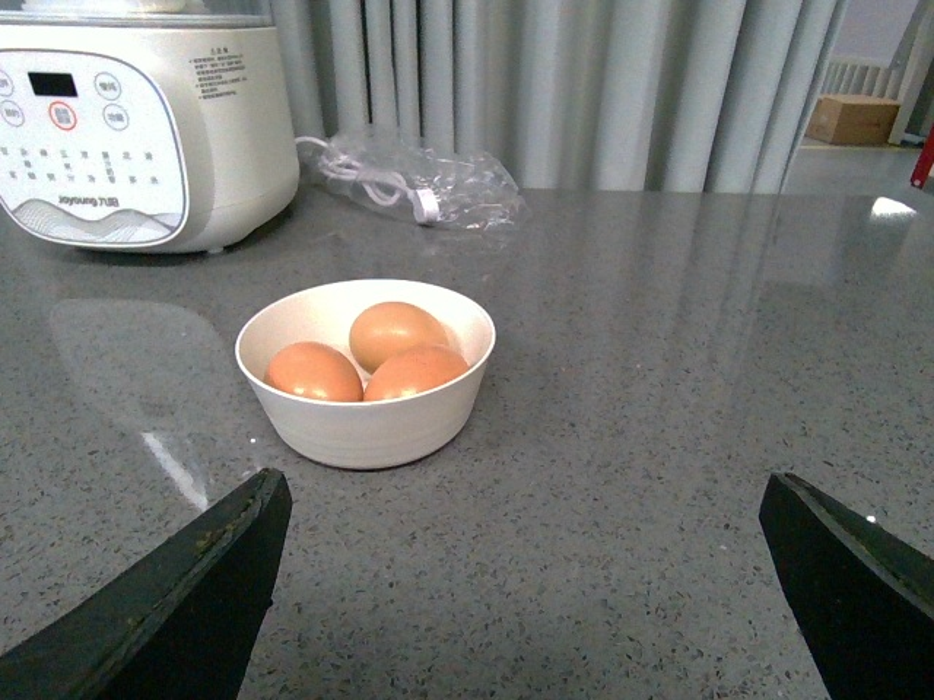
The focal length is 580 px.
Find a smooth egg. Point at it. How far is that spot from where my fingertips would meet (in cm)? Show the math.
Where the fingertips would meet: pixel (513, 487), depth ~ 10.0 cm
Smooth egg: pixel (310, 371), depth ~ 25.4 cm
Ahead = object depth - fingertip depth = 25.4 - 10.0 = 15.4 cm
Right of the fingertips ~ -7.7 cm
Down from the fingertips ~ -1.6 cm
Straight-line distance = sqrt(ahead**2 + right**2 + down**2) = sqrt(15.4**2 + (-7.7)**2 + (-1.6)**2) = 17.3 cm
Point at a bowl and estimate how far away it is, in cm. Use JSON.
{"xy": [377, 433], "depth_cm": 23.4}
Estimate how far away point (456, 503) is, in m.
0.24
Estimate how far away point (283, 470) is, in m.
0.26
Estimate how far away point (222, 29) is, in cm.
40.6
